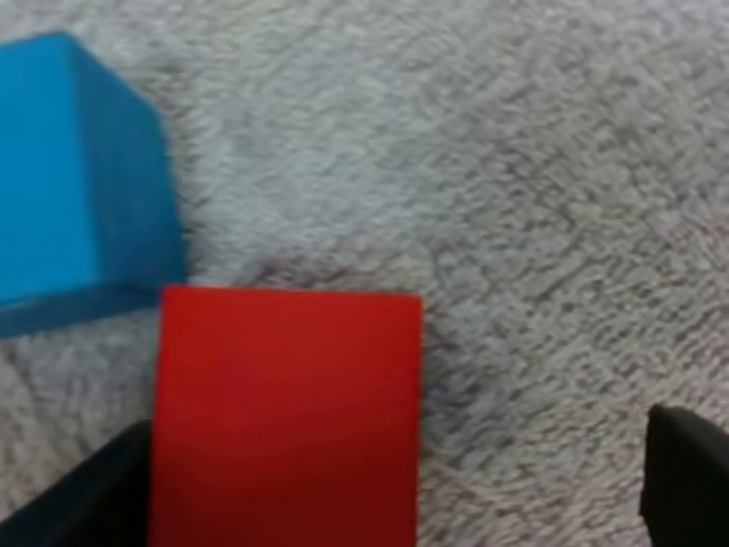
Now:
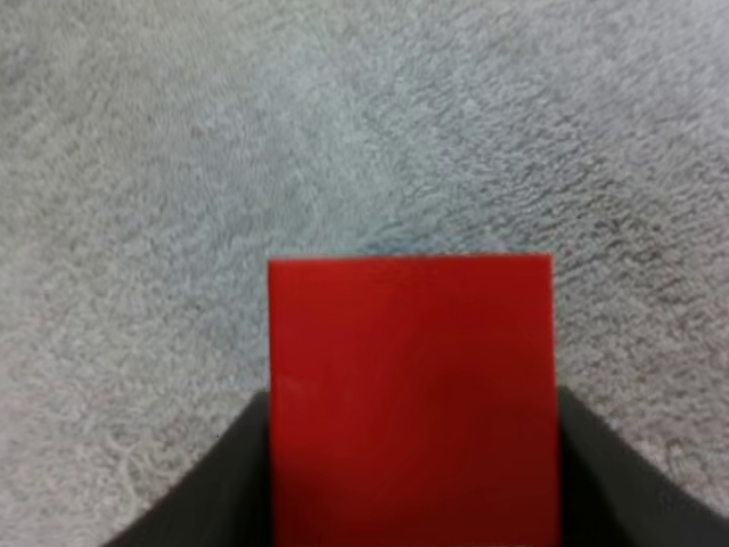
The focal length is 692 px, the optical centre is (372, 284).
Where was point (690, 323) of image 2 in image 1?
[438, 92]
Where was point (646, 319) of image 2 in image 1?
[381, 100]
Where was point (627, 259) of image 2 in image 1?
[343, 26]
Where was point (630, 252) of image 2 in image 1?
[345, 15]
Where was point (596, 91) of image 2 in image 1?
out of view
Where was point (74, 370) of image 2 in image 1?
out of view
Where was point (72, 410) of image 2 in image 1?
out of view
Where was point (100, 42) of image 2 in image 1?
out of view
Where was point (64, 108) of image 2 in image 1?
out of view
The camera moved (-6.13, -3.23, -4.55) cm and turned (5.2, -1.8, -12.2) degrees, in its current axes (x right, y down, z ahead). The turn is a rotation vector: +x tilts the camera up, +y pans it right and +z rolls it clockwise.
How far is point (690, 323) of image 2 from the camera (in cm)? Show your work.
Same point in image 1: (438, 92)
Lens distortion: small
Corrected for the turn = (438, 92) rotated by (-5.2, 1.8, 12.2) degrees = (490, 177)
Shift in x = 490 - 690 = -200 px
Pixels from centre = 490 - 372 = 118 px
Depth = (focal length × move right - pixels from centre × move ahead) / shift = (692 × (-6.13) - 118 × (-4.55)) / (-200) = (-4241.96 - (-536.9)) / (-200) = -3705.06 / (-200) = 18.5 cm
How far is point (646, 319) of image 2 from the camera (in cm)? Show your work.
Same point in image 1: (381, 100)
Lens distortion: small
Corrected for the turn = (381, 100) rotated by (-5.2, 1.8, 12.2) degrees = (434, 173)
Shift in x = 434 - 646 = -212 px
Pixels from centre = 434 - 372 = 62 px
Depth = (focal length × move right - pixels from centre × move ahead) / shift = (692 × (-6.13) - 62 × (-4.55)) / (-212) = (-4241.96 - (-282.1)) / (-212) = -3959.86 / (-212) = 18.7 cm
